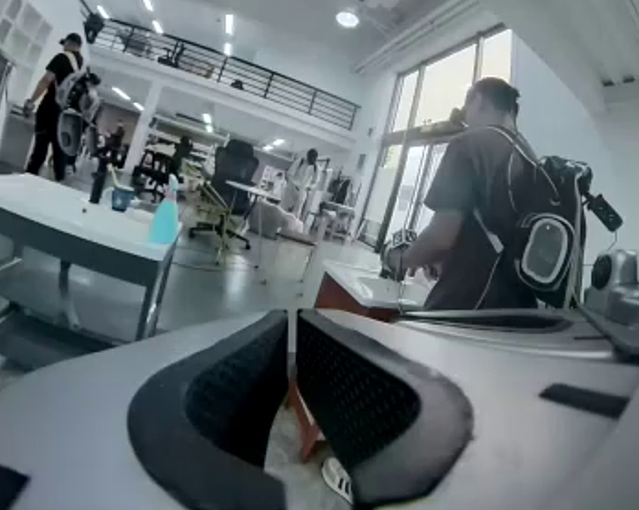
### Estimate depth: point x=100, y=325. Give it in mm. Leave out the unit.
762

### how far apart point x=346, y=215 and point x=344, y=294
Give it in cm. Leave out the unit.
483.1

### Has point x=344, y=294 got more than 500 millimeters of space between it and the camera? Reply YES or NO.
YES

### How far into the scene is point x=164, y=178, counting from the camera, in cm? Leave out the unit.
347.4

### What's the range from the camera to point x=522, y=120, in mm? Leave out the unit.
2792

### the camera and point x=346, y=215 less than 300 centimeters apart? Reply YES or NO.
NO

